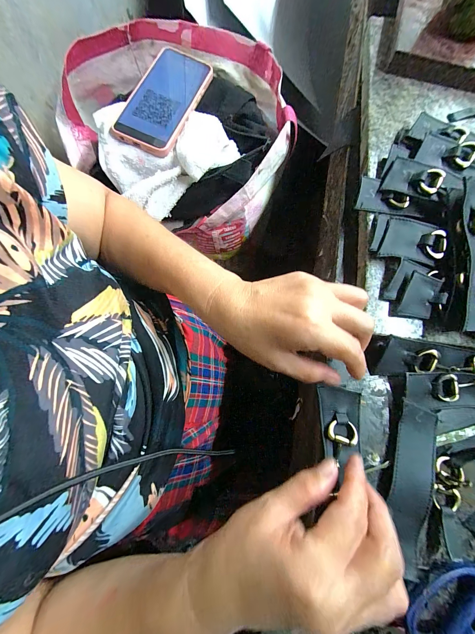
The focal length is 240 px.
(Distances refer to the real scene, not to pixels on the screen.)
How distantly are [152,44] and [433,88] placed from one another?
400mm

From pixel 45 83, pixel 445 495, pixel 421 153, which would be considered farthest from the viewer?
pixel 45 83

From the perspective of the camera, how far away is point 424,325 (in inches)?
8.65

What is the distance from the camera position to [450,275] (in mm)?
217

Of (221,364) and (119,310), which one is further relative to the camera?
(221,364)

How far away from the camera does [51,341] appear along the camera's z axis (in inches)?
6.78

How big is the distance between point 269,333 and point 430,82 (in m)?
0.357

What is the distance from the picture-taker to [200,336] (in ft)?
1.095

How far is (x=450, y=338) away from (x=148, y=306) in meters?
0.313

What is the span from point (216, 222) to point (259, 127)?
0.146m

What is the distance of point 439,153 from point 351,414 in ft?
0.875

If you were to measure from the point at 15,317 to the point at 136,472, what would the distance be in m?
0.169

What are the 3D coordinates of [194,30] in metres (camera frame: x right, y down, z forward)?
(-0.063, -0.420, 0.354)

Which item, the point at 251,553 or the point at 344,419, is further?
the point at 344,419

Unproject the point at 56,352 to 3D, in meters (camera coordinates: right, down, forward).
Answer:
(-0.131, 0.026, 0.175)

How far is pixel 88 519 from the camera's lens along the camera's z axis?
21.0 centimetres

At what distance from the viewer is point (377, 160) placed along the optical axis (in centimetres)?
25.7

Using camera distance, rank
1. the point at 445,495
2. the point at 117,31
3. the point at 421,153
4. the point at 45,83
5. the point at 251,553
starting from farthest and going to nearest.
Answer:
the point at 45,83 > the point at 117,31 > the point at 421,153 > the point at 445,495 > the point at 251,553

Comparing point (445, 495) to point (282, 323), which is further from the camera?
point (445, 495)

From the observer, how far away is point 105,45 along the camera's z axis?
363 mm

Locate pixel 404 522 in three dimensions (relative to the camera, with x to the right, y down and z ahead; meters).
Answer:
(0.135, 0.166, 0.195)

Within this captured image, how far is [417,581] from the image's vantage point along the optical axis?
0.602ft

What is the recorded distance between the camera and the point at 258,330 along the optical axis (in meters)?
0.179
